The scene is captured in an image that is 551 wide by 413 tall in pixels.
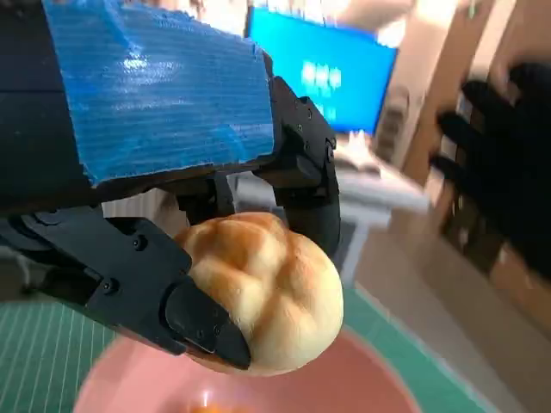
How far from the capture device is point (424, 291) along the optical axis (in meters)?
2.12

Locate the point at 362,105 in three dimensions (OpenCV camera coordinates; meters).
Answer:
(0.331, -0.387, 1.262)

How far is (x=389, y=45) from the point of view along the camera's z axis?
1.19 meters

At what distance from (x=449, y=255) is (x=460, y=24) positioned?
2.41 m

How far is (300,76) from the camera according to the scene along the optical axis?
1149 mm

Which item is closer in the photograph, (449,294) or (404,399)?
(404,399)

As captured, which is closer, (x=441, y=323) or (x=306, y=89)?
(x=306, y=89)

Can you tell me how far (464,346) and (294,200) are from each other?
76.11 inches

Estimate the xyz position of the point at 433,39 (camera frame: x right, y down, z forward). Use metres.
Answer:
(1.782, -1.902, 3.748)

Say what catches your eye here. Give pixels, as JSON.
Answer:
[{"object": "roll", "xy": [267, 292]}]

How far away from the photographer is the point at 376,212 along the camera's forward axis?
1116 mm

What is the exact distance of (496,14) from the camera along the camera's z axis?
2919mm

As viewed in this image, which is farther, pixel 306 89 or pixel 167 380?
pixel 306 89

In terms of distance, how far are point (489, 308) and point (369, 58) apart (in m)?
1.75

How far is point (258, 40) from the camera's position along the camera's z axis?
1062mm

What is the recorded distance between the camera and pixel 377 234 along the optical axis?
9.521 feet

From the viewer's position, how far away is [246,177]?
41.87 inches

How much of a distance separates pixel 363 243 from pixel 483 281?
1557mm
